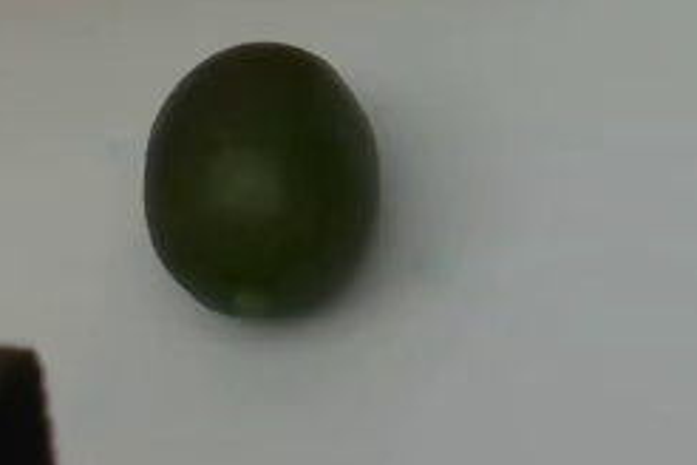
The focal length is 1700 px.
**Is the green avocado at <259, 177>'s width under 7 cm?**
Yep

